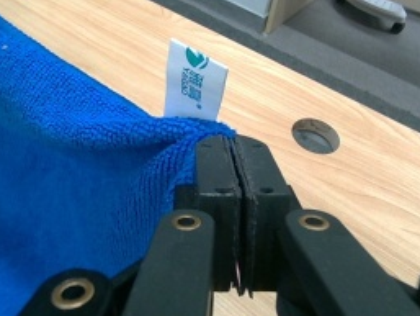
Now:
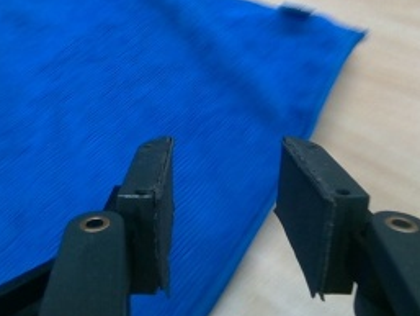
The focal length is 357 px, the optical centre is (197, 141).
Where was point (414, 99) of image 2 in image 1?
hidden
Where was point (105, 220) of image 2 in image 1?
on the gripper
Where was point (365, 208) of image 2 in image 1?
on the gripper
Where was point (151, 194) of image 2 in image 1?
on the gripper
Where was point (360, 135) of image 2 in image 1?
hidden
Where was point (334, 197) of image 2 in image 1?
on the gripper
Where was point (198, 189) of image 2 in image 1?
hidden
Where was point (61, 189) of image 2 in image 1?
hidden
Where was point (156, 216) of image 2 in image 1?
on the gripper
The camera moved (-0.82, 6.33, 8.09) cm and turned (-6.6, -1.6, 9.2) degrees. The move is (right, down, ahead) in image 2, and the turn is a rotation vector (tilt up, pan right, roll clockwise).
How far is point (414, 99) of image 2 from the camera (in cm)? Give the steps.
In image 1: hidden, so can't triangulate
Depth: about 20.1 cm
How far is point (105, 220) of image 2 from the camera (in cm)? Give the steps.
In image 1: it moves with the camera, so can't triangulate
Depth: about 6.9 cm
